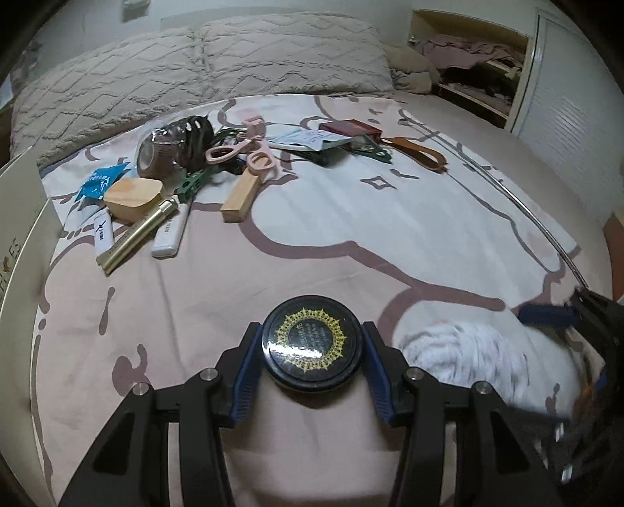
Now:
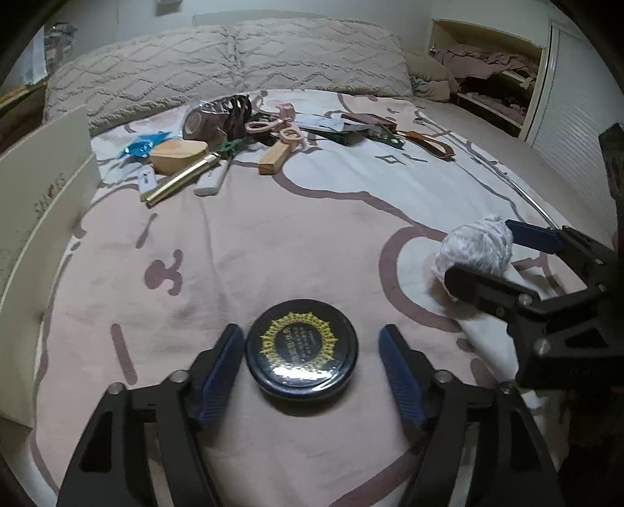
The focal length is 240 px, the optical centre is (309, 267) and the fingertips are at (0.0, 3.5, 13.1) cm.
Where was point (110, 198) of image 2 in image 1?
[70, 255]
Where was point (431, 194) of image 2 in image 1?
[428, 231]
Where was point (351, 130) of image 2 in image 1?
[332, 146]
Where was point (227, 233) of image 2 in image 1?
[192, 320]
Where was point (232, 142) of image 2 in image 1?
[192, 177]
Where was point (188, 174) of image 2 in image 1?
[143, 230]
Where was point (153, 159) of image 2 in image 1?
[107, 204]
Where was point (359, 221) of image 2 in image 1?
[346, 291]
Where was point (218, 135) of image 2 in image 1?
[175, 170]
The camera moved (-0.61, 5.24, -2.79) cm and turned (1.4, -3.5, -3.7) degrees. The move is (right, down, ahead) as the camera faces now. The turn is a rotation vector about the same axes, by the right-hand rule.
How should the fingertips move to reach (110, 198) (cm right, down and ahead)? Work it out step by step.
Match in image 1: (70, 255)
Lens distortion: too large to triangulate
Depth by eye ≈ 18.4 cm
Right of the camera ≈ -21.4 cm
Down from the camera ≈ -7.5 cm
From the fingertips = (right, down, depth) - fingertips = (-21.4, -7.5, 18.4) - (0.0, 3.5, 13.1) = (-21.4, -11.0, 5.3) cm
Would closing now pinch that exact spot? no
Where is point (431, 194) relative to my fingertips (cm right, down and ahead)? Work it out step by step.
Match in image 1: (428, 231)
Lens distortion: too large to triangulate
Depth by eye ≈ 20.9 cm
Right of the camera ≈ 12.1 cm
Down from the camera ≈ -7.3 cm
From the fingertips = (right, down, depth) - fingertips = (12.1, -7.3, 20.9) - (0.0, 3.5, 13.1) = (12.1, -10.8, 7.8) cm
Would closing now pinch that exact spot? no
